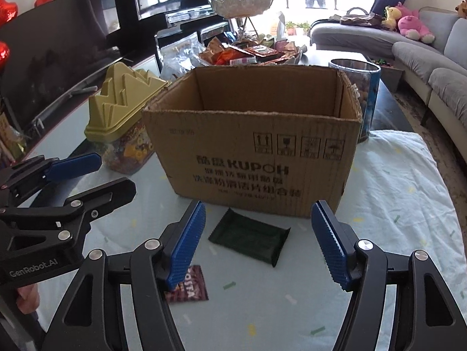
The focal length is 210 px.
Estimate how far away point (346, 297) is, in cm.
16.8
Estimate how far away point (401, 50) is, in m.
1.200
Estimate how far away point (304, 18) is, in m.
3.373
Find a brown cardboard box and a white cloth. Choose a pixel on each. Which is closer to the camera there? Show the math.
Brown cardboard box: at (252, 137), depth ~ 18.8 cm
White cloth: at (396, 203), depth ~ 25.2 cm
Compare the depths: 18.8 < 25.2
Answer: brown cardboard box
